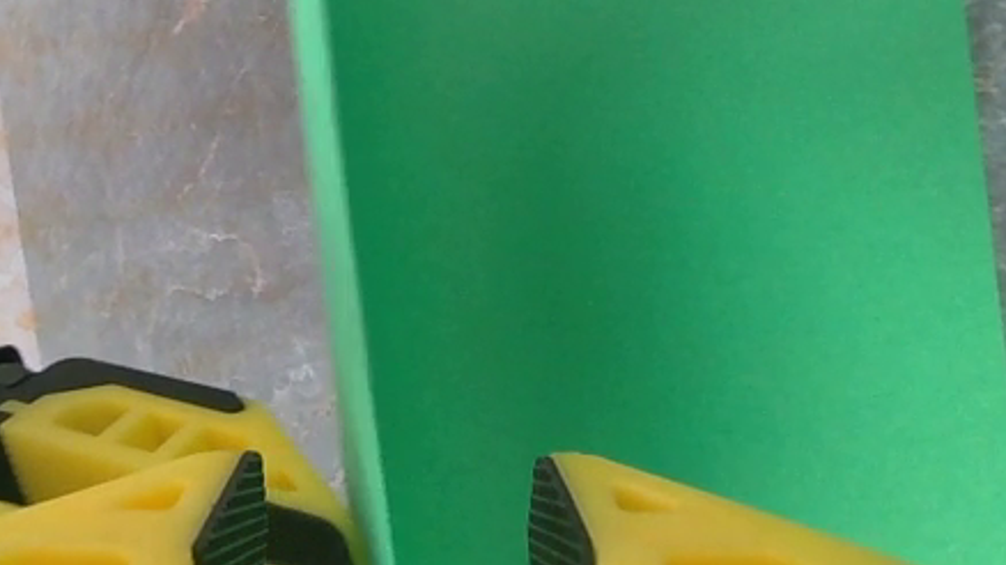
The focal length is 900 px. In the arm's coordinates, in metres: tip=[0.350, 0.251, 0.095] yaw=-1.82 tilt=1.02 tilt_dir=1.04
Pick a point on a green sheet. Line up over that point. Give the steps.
Green sheet: at (648, 161)
Spot straight below the gripper: (806, 338)
Offset right in the image ≈ -0.030 m
Offset up in the image ≈ 0.021 m
Image right, in the arm's axes = (cos(yaw), sin(yaw)) = (cos(-1.82), sin(-1.82)) = (-0.247, -0.969)
Image up, in the arm's axes = (-sin(yaw), cos(yaw)) = (0.969, -0.247)
Move = offset right × image right + offset up × image up = -0.030 × (-0.247, -0.969) + 0.021 × (0.969, -0.247) = (0.028, 0.024) m
Target = tip + move = (0.350, 0.251) + (0.028, 0.024) = (0.378, 0.275) m
Length of the move = √(0.028² + 0.024²) = 0.037 m
Lined up already (within 0.02 m)? 0.037 ≥ 0.02, so no
